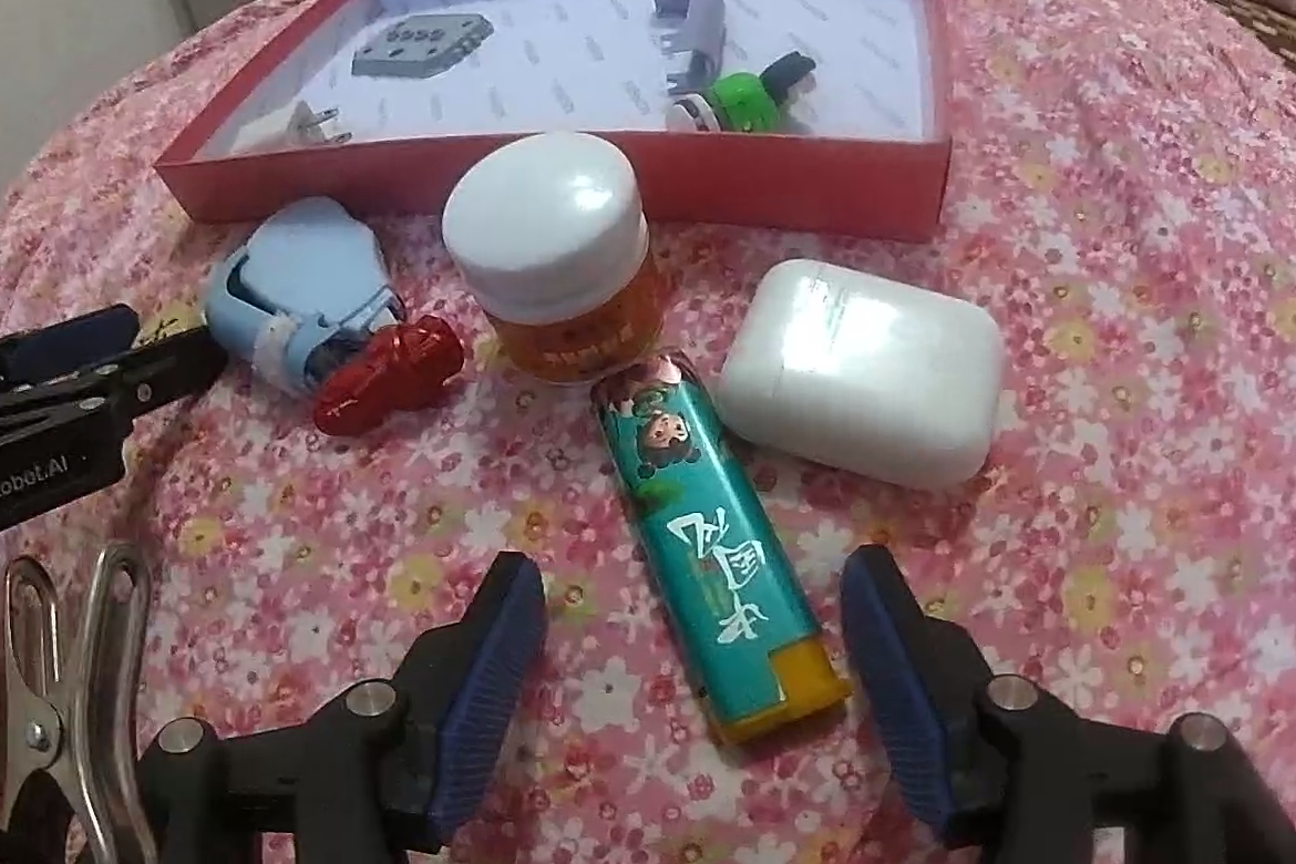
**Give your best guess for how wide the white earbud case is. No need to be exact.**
Close to 5 cm.

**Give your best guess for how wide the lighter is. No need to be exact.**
Close to 2 cm.

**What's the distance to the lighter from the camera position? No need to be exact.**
Roughly 11 cm.

